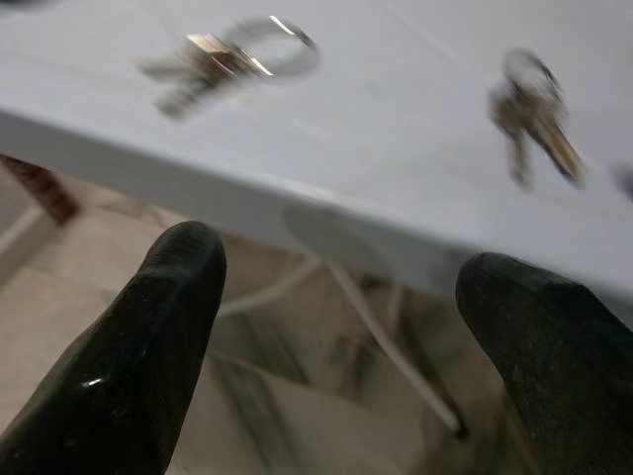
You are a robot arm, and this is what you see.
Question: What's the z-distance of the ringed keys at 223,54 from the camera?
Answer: about 19.8 centimeters

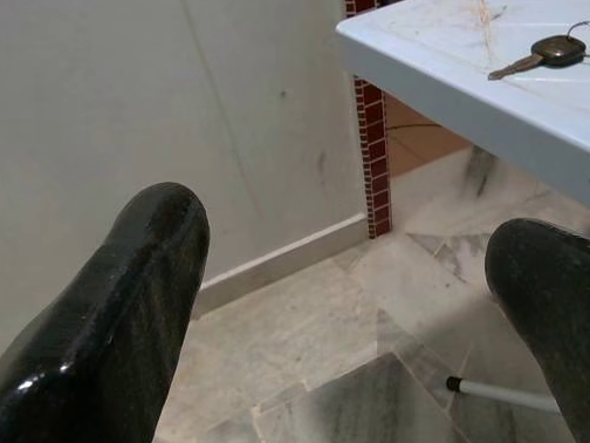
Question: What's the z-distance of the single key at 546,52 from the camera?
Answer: about 34.9 centimeters

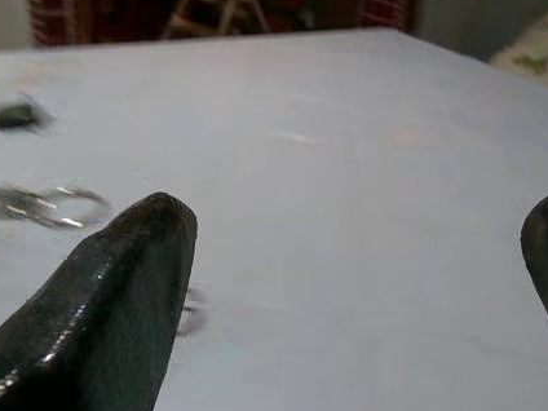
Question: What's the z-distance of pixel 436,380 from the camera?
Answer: about 24.5 centimeters

